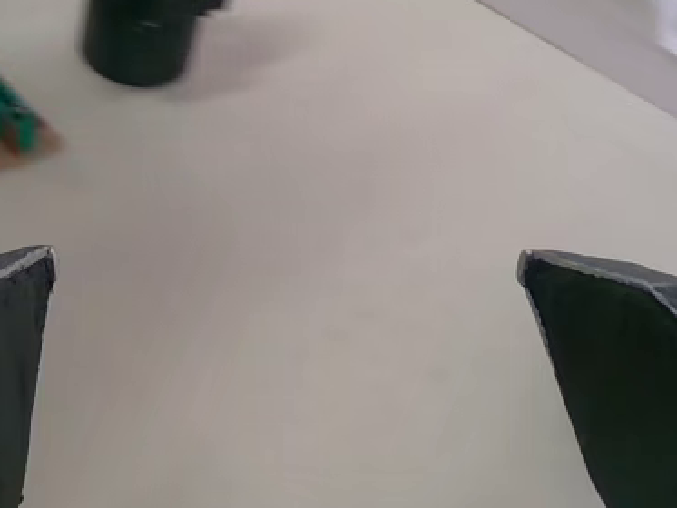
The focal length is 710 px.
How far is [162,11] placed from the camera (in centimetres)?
25.1

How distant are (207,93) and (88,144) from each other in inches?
2.41

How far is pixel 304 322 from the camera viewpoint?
0.226m

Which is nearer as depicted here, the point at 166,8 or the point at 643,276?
the point at 643,276

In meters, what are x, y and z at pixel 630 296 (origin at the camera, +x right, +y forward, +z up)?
(0.032, 0.083, -0.004)

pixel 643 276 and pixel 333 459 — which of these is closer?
pixel 643 276

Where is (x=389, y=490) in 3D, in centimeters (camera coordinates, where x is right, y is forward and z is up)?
(1.3, 19.8, -6.3)

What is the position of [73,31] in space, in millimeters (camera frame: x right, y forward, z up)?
(-110, 281, 93)

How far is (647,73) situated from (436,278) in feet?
0.859

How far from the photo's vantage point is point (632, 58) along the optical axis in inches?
17.66

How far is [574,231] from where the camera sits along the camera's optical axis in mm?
306

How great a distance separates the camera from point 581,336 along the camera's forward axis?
93 millimetres

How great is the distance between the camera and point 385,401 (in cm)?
21.7

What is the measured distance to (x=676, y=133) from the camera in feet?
1.312

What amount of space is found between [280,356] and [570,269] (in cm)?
13.1

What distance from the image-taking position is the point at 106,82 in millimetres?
268

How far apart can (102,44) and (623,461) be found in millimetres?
237

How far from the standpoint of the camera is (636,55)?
17.91 inches

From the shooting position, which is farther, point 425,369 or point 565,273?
point 425,369

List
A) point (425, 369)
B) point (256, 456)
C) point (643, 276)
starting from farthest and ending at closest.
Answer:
point (425, 369) → point (256, 456) → point (643, 276)

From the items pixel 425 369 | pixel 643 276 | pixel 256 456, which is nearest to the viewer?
pixel 643 276

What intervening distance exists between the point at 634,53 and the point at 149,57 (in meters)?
0.323

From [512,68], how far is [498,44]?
22 millimetres
